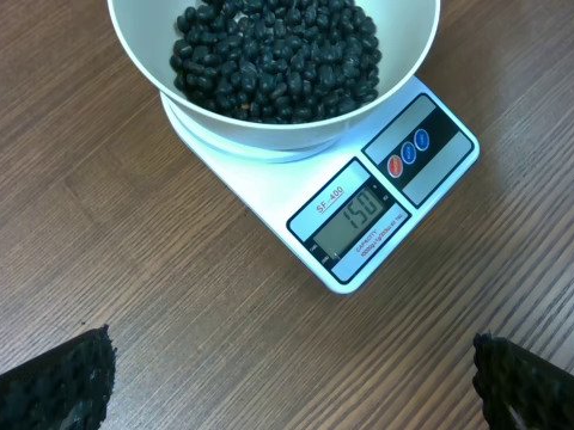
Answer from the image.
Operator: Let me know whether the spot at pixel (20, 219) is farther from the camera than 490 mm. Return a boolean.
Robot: false
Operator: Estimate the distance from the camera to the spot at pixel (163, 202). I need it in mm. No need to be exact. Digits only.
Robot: 273
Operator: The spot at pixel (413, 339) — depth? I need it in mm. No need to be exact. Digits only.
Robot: 256
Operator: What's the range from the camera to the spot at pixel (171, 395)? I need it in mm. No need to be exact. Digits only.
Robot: 243
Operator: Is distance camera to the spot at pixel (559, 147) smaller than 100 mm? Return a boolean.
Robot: false
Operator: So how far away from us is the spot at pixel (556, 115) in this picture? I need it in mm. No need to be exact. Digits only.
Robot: 300
